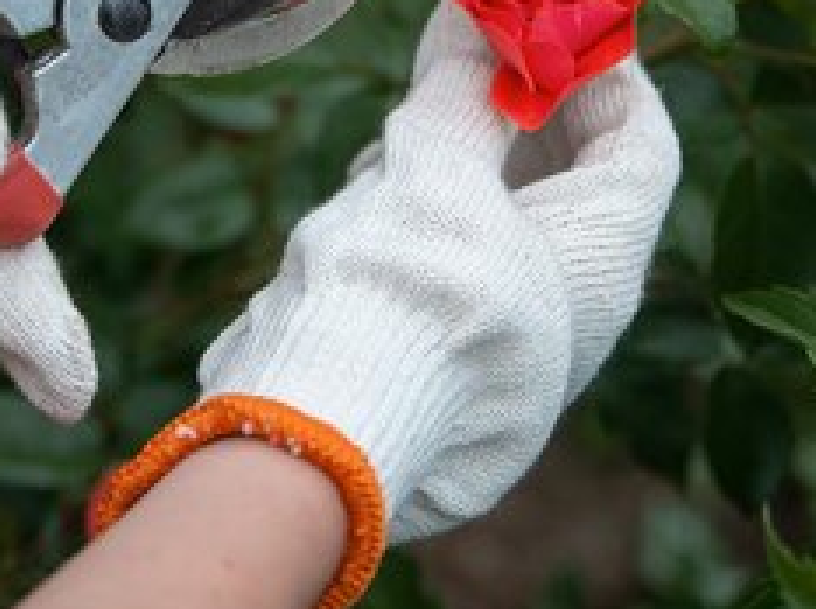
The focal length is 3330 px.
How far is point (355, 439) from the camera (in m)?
0.69
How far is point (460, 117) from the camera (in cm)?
75.9
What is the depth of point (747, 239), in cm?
87.4
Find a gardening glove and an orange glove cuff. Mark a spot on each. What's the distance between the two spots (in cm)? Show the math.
Gardening glove: at (443, 302), depth ≈ 71.2 cm
Orange glove cuff: at (288, 442), depth ≈ 69.0 cm
Difference in the image plane ≈ 4.2 cm
Depth difference = 71.2 - 69.0 = 2.2 cm
Total distance = √(difference in the image plane² + depth difference²) = √(4.2² + 2.2²) = 4.7 cm
